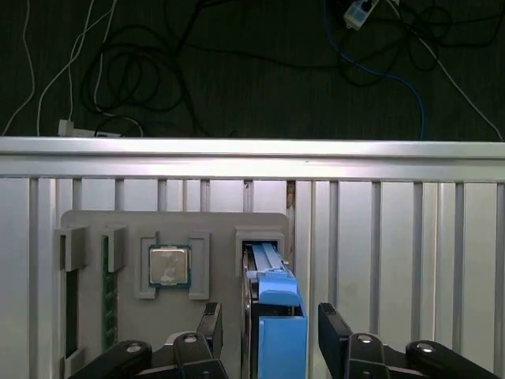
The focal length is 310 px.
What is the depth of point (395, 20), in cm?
112.0
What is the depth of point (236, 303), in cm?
28.2
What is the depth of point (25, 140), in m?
0.287
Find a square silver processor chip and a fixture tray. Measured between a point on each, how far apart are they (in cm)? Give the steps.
Square silver processor chip: at (170, 264), depth ≈ 27.1 cm
Fixture tray: at (222, 229), depth ≈ 28.2 cm
Gap across the image ≈ 5.3 cm
Depth gap = 28.2 − 27.1 = 1.1 cm
Total distance = √(gap across the image² + depth gap²) = √(5.3² + 1.1²) = 5.4 cm
